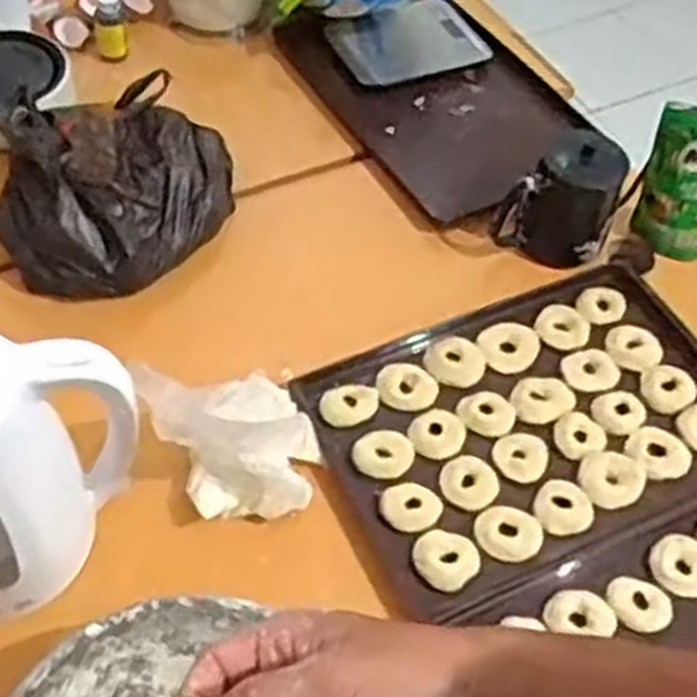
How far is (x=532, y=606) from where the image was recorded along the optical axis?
31.25 inches

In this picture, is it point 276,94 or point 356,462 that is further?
point 276,94

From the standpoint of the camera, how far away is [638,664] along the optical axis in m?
0.43

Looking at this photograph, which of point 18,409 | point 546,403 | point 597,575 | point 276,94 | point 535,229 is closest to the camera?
point 18,409

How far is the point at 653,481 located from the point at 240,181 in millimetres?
585

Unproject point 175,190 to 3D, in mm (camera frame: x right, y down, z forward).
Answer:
(-163, -149, 918)

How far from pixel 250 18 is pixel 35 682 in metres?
0.80

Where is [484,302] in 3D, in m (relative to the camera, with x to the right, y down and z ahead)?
(0.136, -0.047, 1.010)

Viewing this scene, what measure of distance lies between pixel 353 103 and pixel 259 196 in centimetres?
17.1

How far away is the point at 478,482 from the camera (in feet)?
2.79

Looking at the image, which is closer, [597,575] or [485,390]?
[597,575]

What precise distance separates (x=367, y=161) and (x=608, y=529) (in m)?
0.44

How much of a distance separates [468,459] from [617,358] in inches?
7.25

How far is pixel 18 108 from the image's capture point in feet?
3.17

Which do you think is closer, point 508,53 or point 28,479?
point 28,479

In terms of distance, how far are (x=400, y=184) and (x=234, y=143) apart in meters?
0.23

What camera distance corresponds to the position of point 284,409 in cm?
85.2

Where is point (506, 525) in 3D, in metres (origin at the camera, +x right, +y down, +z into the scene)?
(0.127, 0.142, 0.830)

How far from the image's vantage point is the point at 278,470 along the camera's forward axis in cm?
78.4

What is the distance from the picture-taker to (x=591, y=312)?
0.96 m

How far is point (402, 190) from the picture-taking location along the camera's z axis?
1.03 metres

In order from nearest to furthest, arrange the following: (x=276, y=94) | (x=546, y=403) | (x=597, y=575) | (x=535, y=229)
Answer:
(x=597, y=575), (x=546, y=403), (x=535, y=229), (x=276, y=94)

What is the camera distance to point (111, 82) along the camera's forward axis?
112.6cm
